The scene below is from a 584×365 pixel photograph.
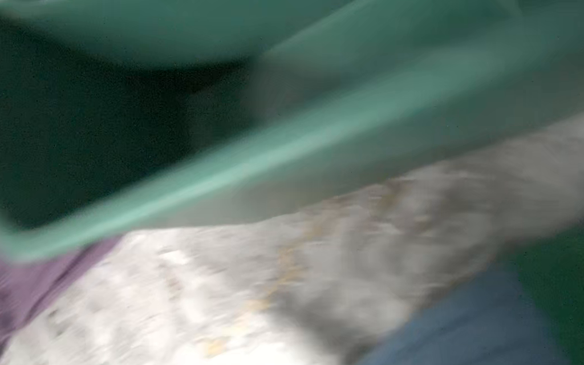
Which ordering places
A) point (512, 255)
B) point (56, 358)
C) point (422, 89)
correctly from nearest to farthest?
point (422, 89), point (512, 255), point (56, 358)

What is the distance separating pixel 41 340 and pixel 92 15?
0.167 metres

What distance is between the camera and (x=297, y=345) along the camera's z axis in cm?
13.0

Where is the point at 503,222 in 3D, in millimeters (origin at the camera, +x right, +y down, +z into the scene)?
(56, 11, 111)

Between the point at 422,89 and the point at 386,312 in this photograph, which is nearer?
the point at 422,89

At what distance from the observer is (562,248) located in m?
0.097

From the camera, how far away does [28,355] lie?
7.42 inches

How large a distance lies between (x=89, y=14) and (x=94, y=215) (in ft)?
0.218

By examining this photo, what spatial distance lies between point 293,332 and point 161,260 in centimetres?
6.5

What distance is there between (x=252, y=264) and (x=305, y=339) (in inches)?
1.23

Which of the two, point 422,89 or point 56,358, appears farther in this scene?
point 56,358

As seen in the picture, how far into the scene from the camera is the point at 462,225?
0.378 ft

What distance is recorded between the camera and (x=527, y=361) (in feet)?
0.315

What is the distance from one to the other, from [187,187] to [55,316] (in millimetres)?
182

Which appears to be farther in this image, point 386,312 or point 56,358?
point 56,358

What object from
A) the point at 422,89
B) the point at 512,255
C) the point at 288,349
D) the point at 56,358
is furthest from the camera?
the point at 56,358

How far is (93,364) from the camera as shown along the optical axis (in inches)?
6.63

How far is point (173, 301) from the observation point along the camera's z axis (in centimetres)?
15.4

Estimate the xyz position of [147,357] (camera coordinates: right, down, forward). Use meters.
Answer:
(-0.063, 0.071, 0.156)

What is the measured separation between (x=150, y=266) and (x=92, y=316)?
0.045m

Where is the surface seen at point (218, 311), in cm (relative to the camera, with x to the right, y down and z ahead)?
(-3.0, 4.7, 14.4)

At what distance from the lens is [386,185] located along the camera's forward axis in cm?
12.5

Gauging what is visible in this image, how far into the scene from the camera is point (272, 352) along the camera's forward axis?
0.133 m
